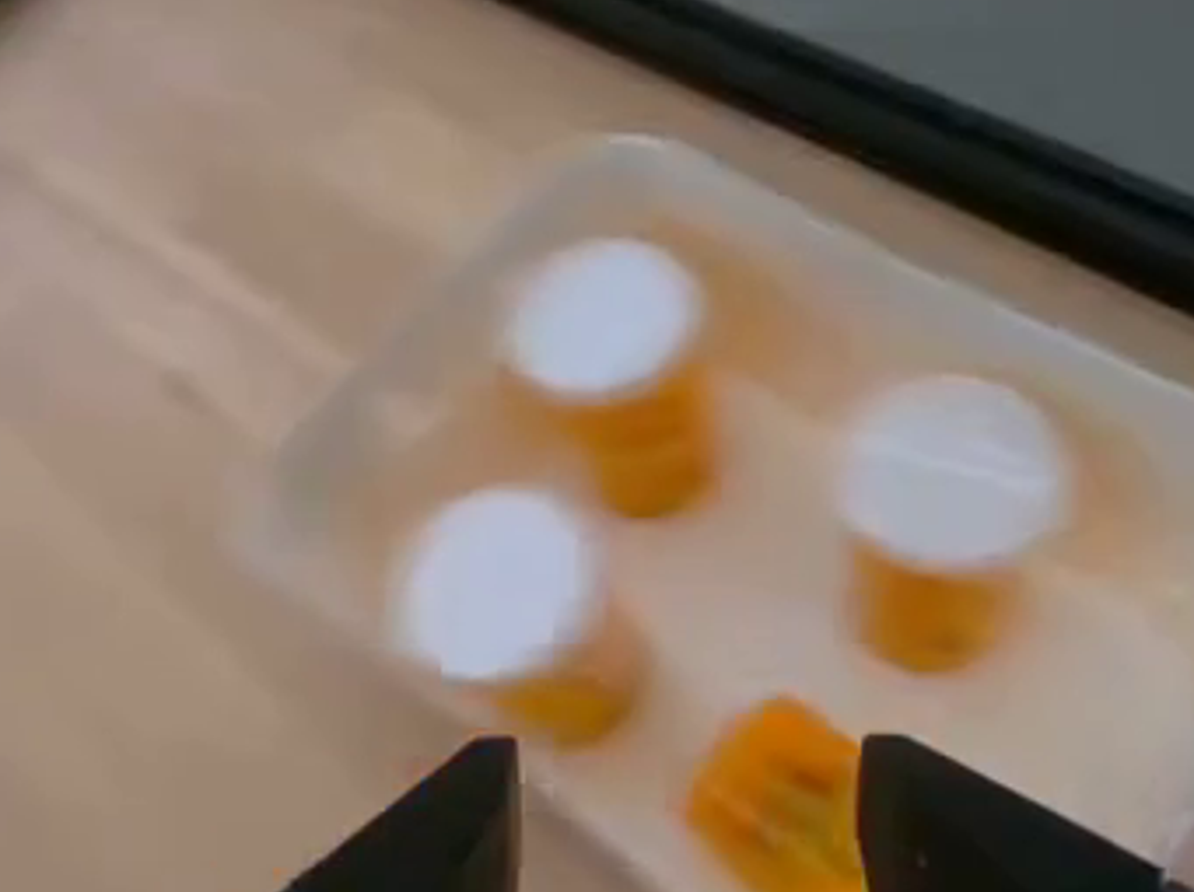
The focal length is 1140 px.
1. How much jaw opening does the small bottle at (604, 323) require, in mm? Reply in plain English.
For the small bottle at (604, 323), the width is 42 mm.
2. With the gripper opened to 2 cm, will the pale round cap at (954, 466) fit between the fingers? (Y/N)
N
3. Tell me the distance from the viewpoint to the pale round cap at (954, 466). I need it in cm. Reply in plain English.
The pale round cap at (954, 466) sits 22.5 cm from the camera.
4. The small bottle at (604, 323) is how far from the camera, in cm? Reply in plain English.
Looking through the camera, the small bottle at (604, 323) is about 26.7 cm away.
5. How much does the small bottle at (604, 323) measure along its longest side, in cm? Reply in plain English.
The length of the small bottle at (604, 323) is about 7.3 cm.
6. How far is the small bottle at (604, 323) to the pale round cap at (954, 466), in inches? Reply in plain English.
A straight line from the small bottle at (604, 323) to the pale round cap at (954, 466) would be 3.6 in long.
